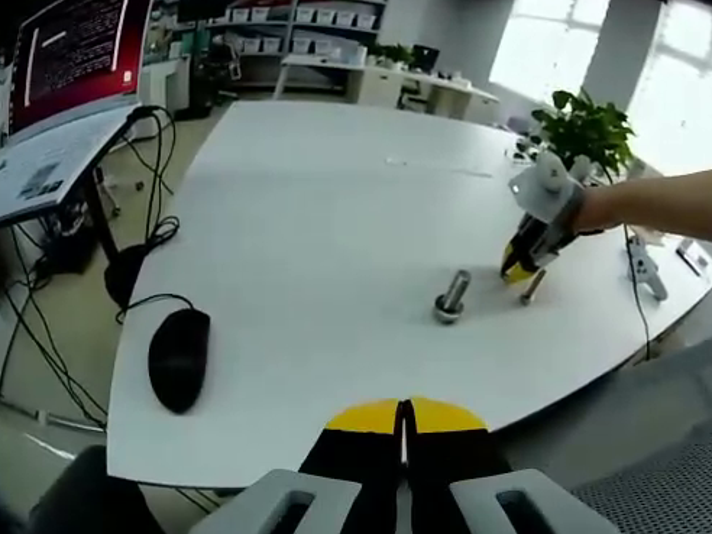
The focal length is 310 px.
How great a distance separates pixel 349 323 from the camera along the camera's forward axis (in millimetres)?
340

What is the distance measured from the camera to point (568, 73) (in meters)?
2.316

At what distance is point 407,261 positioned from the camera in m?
0.434

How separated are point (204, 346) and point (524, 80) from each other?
441.3 cm

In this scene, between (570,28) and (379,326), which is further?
(570,28)

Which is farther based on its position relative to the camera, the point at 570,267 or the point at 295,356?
the point at 570,267

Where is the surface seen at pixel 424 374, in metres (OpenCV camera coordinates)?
(0.069, 0.112, 0.300)

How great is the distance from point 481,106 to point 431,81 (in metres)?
0.721

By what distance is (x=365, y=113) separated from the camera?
1043 mm

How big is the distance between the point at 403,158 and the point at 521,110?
11.837 ft

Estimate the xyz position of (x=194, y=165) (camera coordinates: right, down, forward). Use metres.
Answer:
(-0.364, -0.218, 0.586)

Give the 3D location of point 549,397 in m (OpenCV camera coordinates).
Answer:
(0.218, 0.154, 0.280)

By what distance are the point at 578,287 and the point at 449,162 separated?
0.483m

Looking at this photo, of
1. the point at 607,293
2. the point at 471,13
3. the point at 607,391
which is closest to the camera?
the point at 607,391

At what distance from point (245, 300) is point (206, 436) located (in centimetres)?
16.6

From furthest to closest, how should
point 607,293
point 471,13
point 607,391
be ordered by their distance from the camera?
1. point 471,13
2. point 607,293
3. point 607,391

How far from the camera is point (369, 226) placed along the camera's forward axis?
48.7 centimetres

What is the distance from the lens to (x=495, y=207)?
0.613 m

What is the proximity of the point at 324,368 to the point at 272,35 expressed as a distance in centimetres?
559.1

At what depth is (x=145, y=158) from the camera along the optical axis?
242.5cm

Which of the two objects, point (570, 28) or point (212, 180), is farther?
point (570, 28)

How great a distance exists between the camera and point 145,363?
25.9cm

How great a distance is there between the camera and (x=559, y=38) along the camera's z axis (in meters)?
2.266
